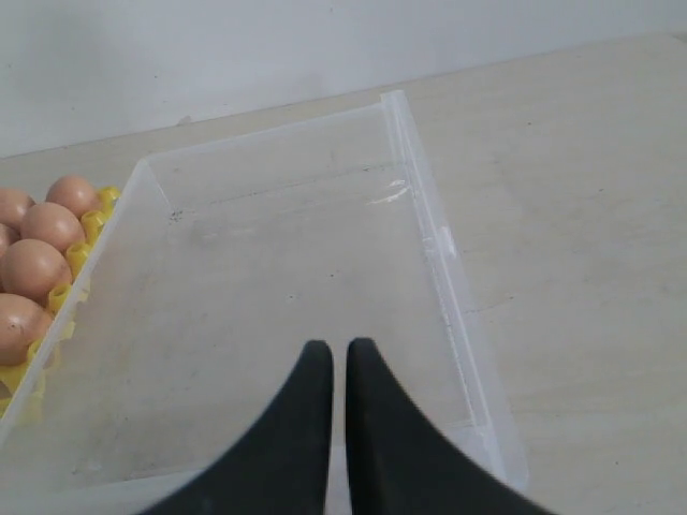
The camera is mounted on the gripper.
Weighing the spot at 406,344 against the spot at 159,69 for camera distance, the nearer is the spot at 406,344.
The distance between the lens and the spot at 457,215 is 17in.
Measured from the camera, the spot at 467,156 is 19in away.
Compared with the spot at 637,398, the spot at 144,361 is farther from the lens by 3in.
